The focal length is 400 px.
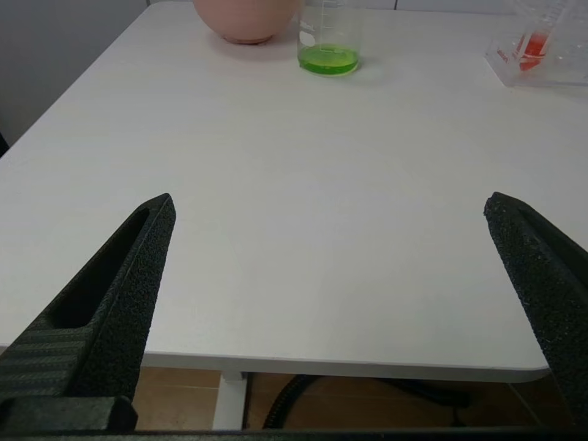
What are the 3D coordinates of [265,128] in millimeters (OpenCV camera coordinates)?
(-27, -88, 379)

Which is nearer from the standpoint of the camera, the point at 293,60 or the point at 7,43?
the point at 293,60

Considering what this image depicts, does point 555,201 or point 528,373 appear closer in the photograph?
point 528,373

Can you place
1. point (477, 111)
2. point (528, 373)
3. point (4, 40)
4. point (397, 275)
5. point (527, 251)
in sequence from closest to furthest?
point (527, 251) < point (528, 373) < point (397, 275) < point (477, 111) < point (4, 40)

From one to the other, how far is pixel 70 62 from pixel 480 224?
774 mm

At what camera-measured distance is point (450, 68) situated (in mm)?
460

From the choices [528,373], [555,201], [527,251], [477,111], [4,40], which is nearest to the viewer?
[527,251]

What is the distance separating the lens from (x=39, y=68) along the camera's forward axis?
2.479 feet

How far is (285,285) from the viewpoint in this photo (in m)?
0.257

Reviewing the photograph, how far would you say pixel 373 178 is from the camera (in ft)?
1.084

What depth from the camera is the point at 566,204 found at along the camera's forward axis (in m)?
0.310

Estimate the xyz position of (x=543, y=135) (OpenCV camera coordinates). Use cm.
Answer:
(24.1, -8.2, 37.3)

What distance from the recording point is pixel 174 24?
1.797 feet

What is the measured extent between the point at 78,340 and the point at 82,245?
0.234 m

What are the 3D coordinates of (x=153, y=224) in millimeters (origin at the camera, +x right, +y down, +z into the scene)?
(-37, 1, 105)

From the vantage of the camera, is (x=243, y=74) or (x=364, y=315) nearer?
(x=364, y=315)

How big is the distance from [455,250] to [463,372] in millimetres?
87

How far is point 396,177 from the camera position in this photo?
0.331 metres

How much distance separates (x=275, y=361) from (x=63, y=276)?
6.01 inches

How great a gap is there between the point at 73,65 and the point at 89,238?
2.016ft

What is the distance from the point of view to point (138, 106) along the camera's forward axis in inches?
15.86

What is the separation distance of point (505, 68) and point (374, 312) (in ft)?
1.226

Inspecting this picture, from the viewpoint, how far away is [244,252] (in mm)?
276
